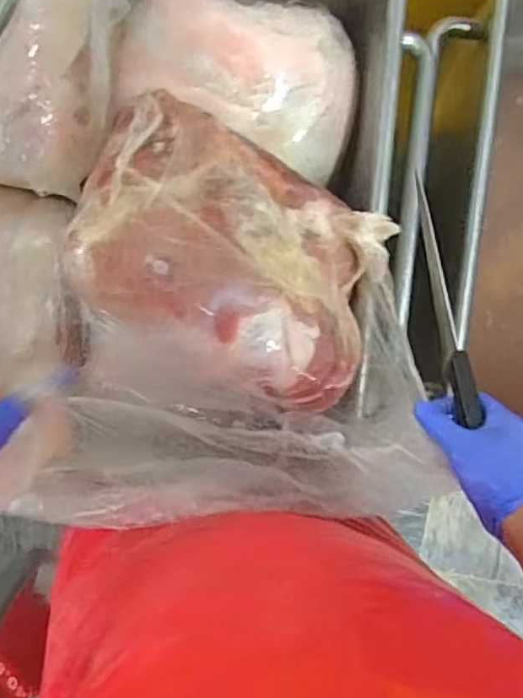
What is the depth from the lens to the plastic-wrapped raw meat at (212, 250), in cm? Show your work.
Edge pixels: (71, 223), (361, 363)
Actual size parallel to the image plane ≈ 33.5 cm
Size in pixels = √((361 - 71)² + (363 - 223)²) = 322 px
Focal length ≈ 610 px
Distance from the camera = focal length · actual size / size in pixels = 610 · 33.5 / 322 = 63.5 cm
